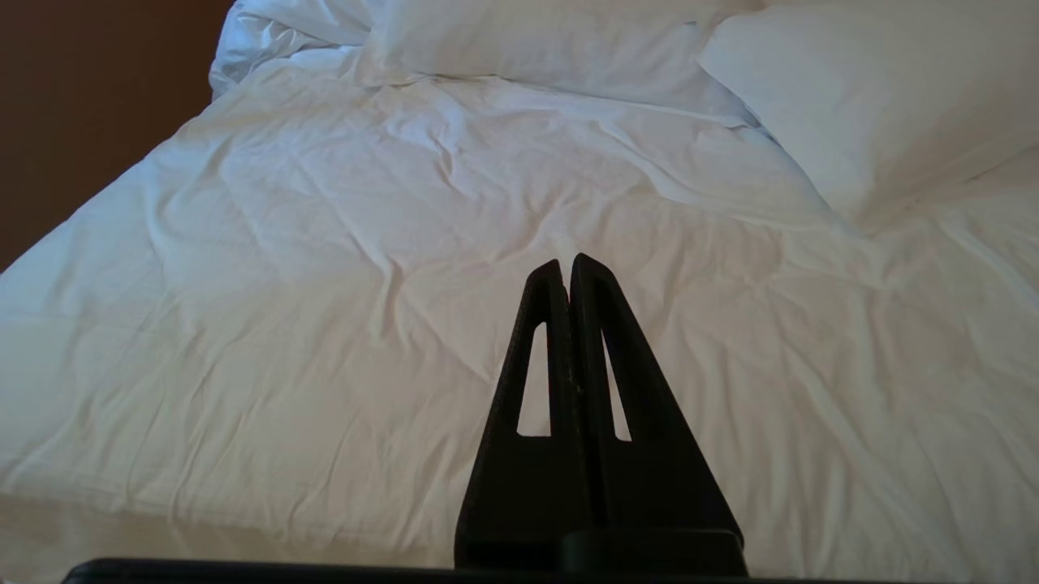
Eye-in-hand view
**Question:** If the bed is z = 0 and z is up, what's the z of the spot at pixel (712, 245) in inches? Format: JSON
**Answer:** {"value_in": 0.0}

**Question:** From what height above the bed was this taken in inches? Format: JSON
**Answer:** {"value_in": 15.9}

